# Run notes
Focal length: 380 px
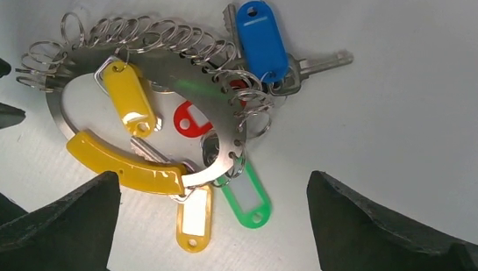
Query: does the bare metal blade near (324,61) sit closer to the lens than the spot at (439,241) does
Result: no
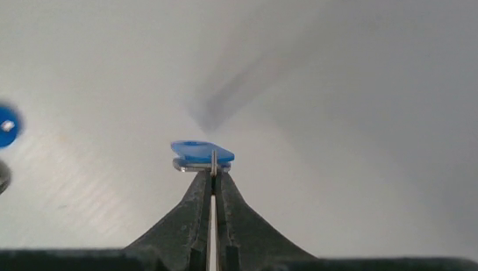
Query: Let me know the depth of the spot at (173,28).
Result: 19.3 cm
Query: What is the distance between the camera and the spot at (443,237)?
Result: 26.3 cm
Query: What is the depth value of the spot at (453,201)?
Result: 25.5 cm
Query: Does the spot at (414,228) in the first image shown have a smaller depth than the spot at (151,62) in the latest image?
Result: yes
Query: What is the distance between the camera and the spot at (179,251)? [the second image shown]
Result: 7.4 cm
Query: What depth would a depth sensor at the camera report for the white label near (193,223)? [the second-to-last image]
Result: 23.8 cm
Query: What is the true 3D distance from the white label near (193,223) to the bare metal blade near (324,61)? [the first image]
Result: 12.7 cm
